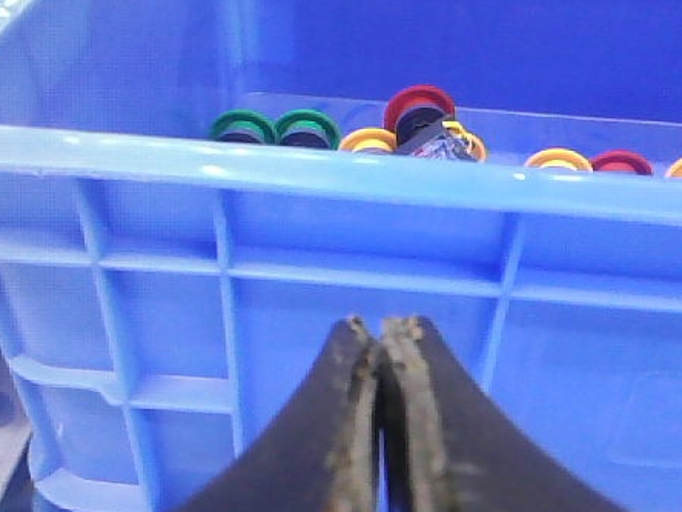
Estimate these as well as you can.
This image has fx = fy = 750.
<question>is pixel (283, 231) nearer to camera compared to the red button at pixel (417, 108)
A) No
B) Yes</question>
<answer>B</answer>
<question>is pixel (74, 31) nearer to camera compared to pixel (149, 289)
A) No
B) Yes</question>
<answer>A</answer>
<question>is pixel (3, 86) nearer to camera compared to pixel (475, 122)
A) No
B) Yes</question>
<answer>B</answer>
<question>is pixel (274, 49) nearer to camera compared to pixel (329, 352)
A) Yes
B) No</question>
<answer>B</answer>
